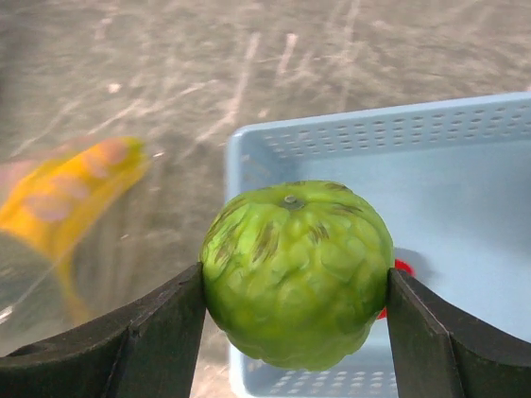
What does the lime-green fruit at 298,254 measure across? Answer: 62 millimeters
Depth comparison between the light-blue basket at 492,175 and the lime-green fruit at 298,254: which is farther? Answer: The light-blue basket
